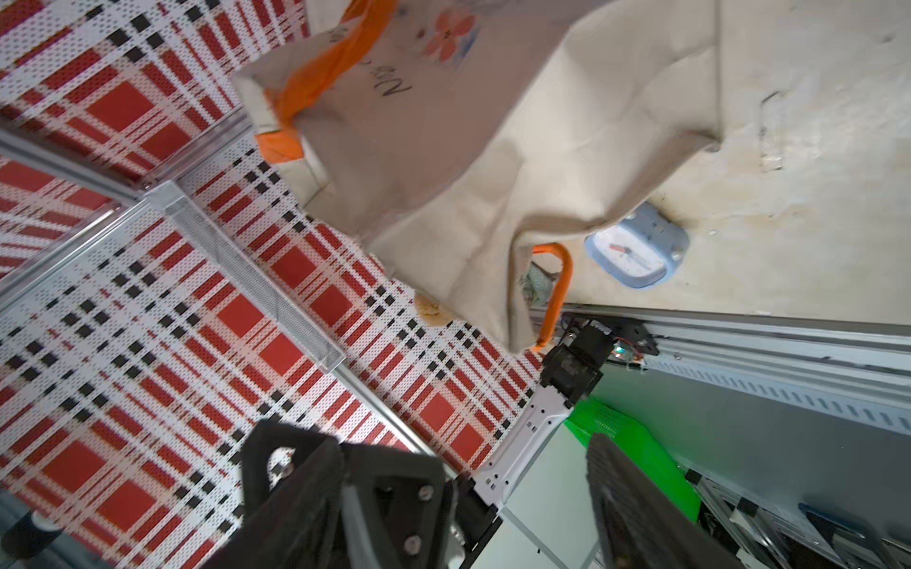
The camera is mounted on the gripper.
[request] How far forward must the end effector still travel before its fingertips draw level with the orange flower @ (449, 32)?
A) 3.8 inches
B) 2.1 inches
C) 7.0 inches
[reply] C) 7.0 inches
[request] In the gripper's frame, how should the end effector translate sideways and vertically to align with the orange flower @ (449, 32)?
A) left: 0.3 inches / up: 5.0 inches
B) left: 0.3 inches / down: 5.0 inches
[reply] A) left: 0.3 inches / up: 5.0 inches
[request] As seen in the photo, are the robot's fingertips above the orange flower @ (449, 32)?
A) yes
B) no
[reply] B) no
